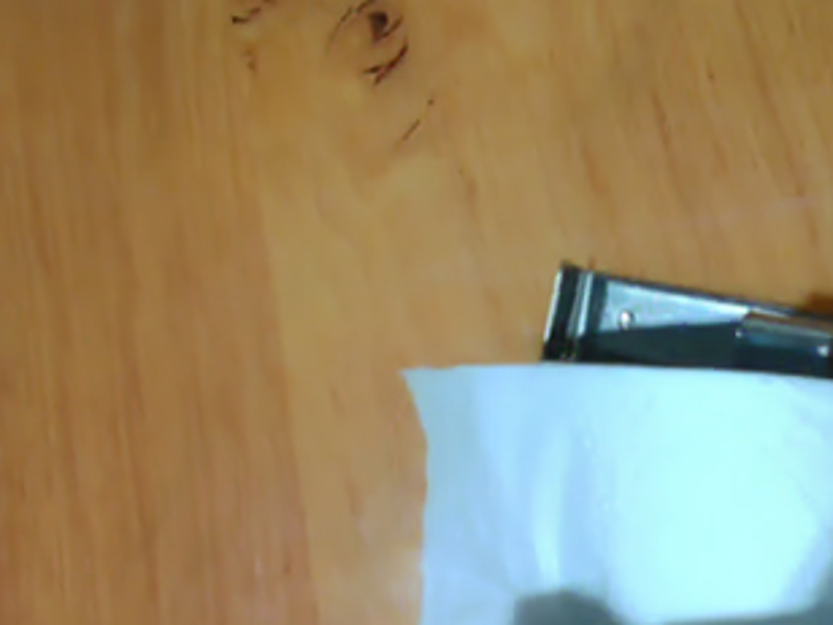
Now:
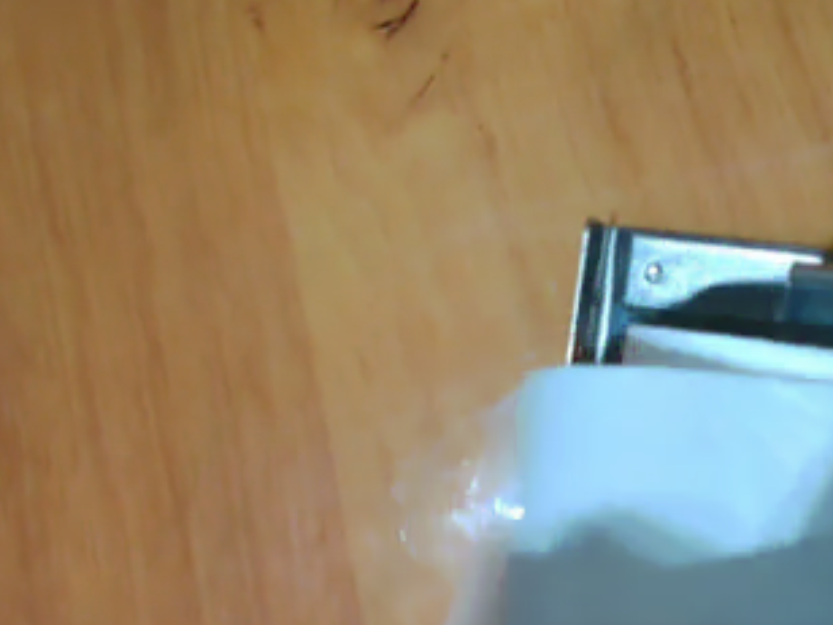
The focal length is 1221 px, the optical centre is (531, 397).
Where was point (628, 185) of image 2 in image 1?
[605, 233]
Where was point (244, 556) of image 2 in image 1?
[210, 587]
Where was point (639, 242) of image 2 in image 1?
[613, 287]
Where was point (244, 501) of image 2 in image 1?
[213, 533]
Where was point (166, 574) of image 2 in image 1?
[131, 603]
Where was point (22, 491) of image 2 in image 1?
out of view
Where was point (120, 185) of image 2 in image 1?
[109, 216]
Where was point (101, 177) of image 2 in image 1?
[91, 208]
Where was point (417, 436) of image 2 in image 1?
[387, 474]
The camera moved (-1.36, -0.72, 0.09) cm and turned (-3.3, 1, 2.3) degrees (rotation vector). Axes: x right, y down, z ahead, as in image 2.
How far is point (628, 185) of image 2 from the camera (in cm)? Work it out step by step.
Same point in image 1: (605, 233)
Lens distortion: small
Corrected for the turn = (605, 233) rotated by (3.3, -1, -2.3) degrees = (576, 159)
Disparity in x = 576 - 628 = -52 px
Pixels from centre = 576 - 531 = 45 px
Depth = (focal length * move right - pixels from centre * move ahead) / disparity = (1221 * (-1.36) - 45 * 0.09) / (-52) = (-1660.56 - 4.05) / (-52) = -1664.61 / (-52) = 32.0 cm
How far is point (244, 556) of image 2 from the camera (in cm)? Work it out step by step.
Same point in image 1: (210, 587)
Lens distortion: small
Corrected for the turn = (210, 587) rotated by (3.3, -1, -2.3) degrees = (196, 529)
Disparity in x = 196 - 244 = -48 px
Pixels from centre = 196 - 531 = -335 px
Depth = (focal length * move right - pixels from centre * move ahead) / disparity = (1221 * (-1.36) - (-335) * 0.09) / (-48) = (-1660.56 - (-30.15)) / (-48) = -1630.41 / (-48) = 34.0 cm
